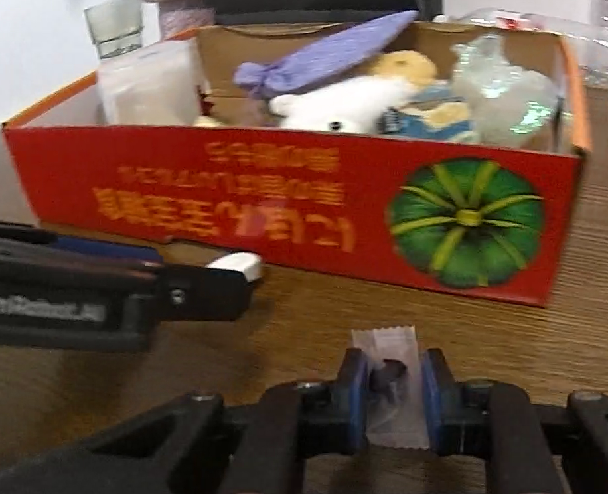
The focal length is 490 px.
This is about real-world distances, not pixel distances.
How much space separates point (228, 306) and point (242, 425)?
9.5 centimetres

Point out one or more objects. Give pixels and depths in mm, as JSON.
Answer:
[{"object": "box", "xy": [287, 198], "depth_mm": 206}]

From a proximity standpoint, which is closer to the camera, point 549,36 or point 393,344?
point 393,344

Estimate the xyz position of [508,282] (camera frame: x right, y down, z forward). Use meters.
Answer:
(0.081, 0.014, 0.185)

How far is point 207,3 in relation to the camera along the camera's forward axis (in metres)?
0.596

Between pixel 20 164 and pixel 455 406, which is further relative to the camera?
pixel 20 164

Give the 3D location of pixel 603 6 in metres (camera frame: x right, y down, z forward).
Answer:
(0.310, -0.263, 0.411)

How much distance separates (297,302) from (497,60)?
0.595ft

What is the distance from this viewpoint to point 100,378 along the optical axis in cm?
19.1

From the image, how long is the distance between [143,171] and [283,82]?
0.162m

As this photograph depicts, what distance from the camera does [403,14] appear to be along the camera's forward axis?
333mm

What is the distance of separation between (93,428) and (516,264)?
17.6cm

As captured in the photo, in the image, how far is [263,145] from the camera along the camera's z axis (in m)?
0.195

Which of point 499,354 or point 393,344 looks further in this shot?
point 499,354

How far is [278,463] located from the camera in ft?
0.224

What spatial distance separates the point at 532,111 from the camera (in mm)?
248

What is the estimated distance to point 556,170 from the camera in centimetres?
14.9

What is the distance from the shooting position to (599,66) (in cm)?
40.1
